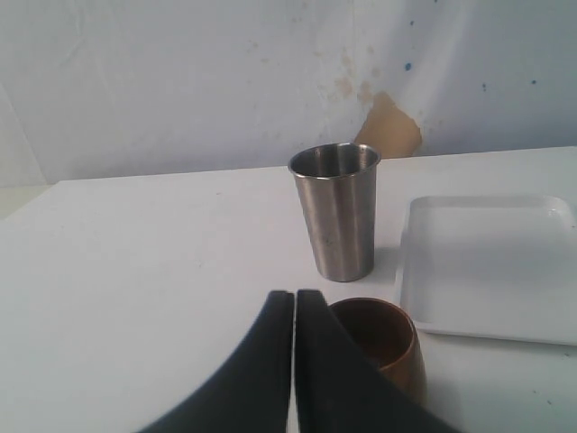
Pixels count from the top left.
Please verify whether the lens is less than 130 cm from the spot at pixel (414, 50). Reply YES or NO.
YES
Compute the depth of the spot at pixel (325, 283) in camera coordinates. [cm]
That's 43 cm.
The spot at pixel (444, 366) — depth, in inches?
That's 13 in.
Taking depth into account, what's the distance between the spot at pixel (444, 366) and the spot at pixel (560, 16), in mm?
Around 560 mm.
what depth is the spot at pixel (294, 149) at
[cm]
The camera is 79 cm from the spot at pixel (294, 149).
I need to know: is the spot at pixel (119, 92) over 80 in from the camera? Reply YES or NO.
NO
